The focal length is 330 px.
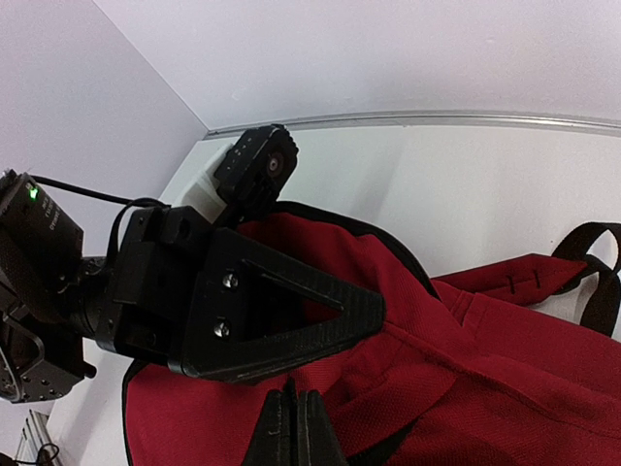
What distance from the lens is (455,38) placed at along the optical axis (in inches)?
12.38

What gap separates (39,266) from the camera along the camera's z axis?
0.441ft

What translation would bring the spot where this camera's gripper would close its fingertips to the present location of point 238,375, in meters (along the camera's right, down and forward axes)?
(-0.029, 0.007, 0.034)

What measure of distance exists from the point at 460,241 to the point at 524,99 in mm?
219

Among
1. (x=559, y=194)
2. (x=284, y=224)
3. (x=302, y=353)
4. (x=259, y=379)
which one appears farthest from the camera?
(x=559, y=194)

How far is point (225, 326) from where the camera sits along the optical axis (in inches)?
5.09

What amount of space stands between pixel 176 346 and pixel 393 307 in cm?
12.0

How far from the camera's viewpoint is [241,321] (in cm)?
13.6

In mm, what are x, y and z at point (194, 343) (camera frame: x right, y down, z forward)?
(-43, 43, 121)

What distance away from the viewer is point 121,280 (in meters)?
0.119

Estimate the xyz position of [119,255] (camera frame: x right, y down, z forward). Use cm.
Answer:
(-7.7, 0.9, 12.5)

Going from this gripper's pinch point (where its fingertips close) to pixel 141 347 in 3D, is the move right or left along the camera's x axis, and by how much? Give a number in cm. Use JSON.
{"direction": "left", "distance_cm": 6.7}

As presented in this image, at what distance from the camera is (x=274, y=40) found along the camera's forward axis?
17.03 inches

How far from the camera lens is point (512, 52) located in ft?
0.952

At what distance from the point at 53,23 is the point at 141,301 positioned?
25.28 inches

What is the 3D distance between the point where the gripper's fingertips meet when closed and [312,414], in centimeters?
1.7

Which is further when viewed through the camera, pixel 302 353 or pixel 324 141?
pixel 324 141

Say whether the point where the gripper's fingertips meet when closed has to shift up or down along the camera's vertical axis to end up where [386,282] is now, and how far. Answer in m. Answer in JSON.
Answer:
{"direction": "up", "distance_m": 0.024}

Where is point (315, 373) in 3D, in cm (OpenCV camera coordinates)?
(0.7, 7.5, 17.0)

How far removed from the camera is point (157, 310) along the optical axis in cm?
12.1

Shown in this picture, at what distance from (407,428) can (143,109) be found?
0.699 metres

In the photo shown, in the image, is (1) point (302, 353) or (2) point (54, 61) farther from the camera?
(2) point (54, 61)

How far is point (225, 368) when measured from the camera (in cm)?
11.9

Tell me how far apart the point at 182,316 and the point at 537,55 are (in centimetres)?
41.7

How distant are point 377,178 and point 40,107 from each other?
0.580 m

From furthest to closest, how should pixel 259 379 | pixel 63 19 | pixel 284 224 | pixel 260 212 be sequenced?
pixel 63 19, pixel 284 224, pixel 260 212, pixel 259 379

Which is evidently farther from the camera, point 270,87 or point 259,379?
point 270,87
